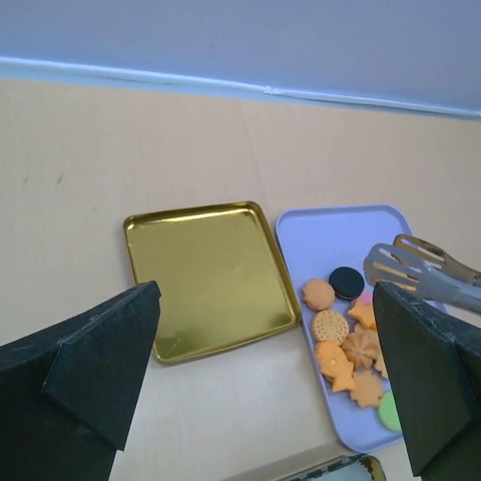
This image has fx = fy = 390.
**Question:** Is advancing the gripper 16 cm enough to take its fingertips past the tray near (334,225)?
**Answer:** No.

**Question:** In the frame, is the gold lid near (209,276) right or left of the jaws?
**Answer:** Left.

**Question:** Which sideways direction, as seen in the image, moves the gripper away from the tray near (334,225)?
**Answer:** Left.

**Question:** Will moving the gripper forward by 13 cm overshoot the gold lid near (209,276) at the fingertips?
**Answer:** No.

